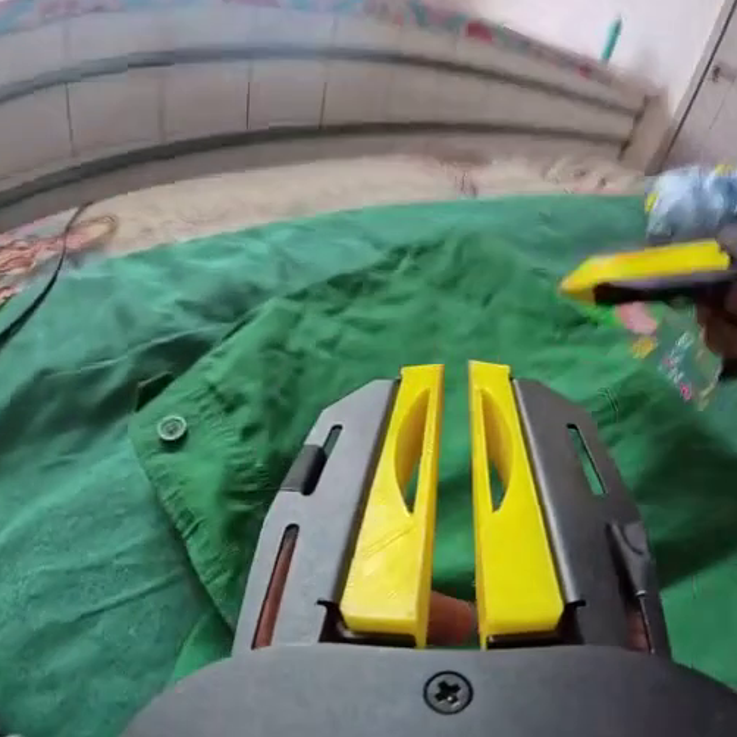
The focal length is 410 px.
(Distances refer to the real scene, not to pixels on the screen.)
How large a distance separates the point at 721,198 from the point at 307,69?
1.395 meters

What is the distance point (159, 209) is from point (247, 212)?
0.167 m

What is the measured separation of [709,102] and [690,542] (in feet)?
11.101

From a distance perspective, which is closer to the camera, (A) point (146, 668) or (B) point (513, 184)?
(A) point (146, 668)

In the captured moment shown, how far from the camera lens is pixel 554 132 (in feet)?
7.007

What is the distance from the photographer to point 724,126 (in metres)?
1.884

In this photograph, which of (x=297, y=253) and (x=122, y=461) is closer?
(x=122, y=461)

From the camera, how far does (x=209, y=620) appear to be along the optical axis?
0.857ft

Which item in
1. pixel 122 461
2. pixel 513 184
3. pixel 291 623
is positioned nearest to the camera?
pixel 291 623

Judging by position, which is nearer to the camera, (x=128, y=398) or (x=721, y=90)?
(x=128, y=398)

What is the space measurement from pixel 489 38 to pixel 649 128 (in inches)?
76.79

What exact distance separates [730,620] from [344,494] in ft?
1.255

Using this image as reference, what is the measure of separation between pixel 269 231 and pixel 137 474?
0.394 meters

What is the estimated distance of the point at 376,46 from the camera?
127.1 cm

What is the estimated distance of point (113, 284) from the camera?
18.88 inches

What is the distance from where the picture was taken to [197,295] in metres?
0.472

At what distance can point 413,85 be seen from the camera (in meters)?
1.473

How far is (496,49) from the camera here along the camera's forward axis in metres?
1.489

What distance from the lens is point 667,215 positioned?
0.864 meters

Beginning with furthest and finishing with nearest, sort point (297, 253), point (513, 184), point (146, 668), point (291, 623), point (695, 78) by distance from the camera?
point (695, 78) > point (513, 184) > point (297, 253) > point (146, 668) > point (291, 623)

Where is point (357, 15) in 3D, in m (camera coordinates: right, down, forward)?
(-0.109, -1.215, 1.143)

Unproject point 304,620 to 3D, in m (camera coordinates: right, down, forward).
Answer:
(-0.013, 0.043, 0.064)

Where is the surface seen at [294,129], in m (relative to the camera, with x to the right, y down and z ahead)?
(-0.305, -0.862, 1.382)
